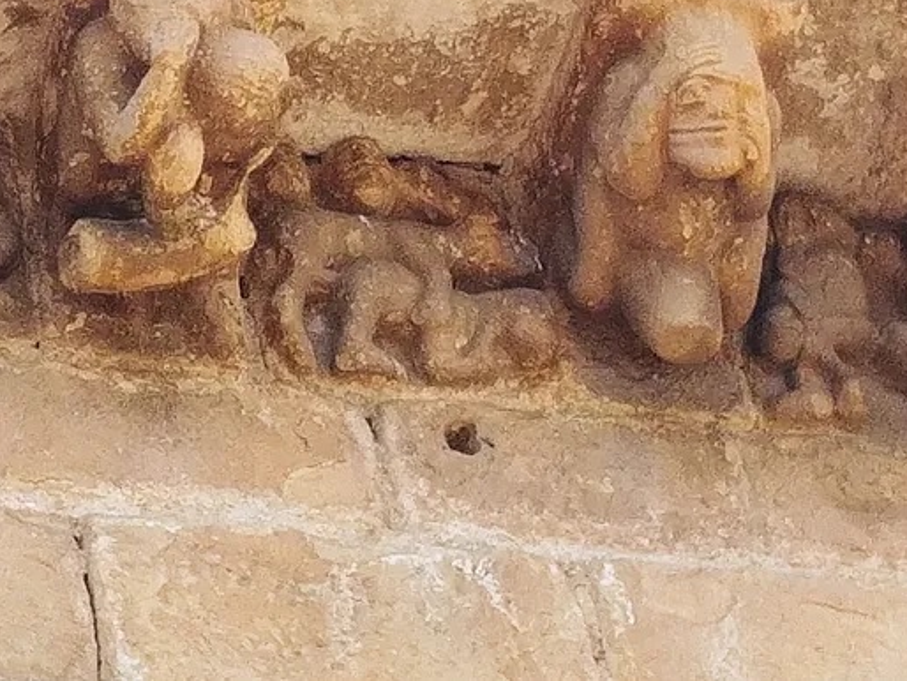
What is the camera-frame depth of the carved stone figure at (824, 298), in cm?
387.7
